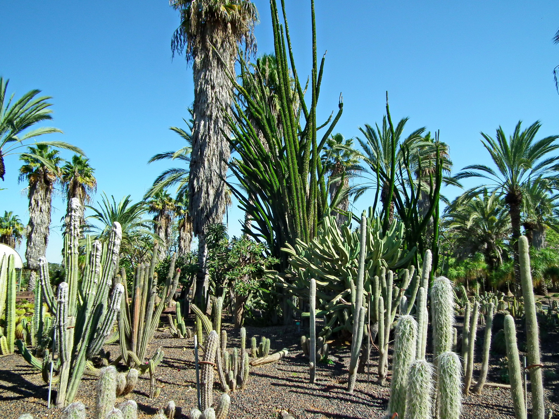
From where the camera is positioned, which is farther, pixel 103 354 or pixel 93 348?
pixel 103 354

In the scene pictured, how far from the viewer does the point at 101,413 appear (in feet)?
9.57

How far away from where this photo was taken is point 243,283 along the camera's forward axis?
772 cm

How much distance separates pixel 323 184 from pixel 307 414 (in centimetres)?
517

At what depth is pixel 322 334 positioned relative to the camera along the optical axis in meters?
5.64

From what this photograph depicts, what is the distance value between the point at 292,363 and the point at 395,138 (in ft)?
43.1

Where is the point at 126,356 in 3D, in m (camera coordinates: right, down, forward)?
(-1.96, 1.89, 4.90)

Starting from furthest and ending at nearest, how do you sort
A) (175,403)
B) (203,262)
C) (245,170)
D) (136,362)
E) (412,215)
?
(203,262), (245,170), (412,215), (136,362), (175,403)

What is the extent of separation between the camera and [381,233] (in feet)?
21.4

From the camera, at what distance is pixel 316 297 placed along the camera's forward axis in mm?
6016

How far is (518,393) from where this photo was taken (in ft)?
9.05

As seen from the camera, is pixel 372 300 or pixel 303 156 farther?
pixel 303 156

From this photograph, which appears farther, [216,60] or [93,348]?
[216,60]

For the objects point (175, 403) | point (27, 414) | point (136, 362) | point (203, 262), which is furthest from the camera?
point (203, 262)

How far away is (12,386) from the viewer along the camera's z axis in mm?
4426

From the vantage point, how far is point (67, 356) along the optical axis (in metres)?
4.02

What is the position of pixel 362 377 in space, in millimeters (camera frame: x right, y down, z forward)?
(1025, 2064, 4699)

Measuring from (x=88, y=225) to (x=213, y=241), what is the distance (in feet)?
26.0

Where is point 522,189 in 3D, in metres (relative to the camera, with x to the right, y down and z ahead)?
(9.17, -0.76, 14.42)

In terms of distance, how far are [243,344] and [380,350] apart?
1.60 meters

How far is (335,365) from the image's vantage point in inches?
201

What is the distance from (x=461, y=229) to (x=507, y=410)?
19873 millimetres

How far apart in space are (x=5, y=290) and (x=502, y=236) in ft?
76.4
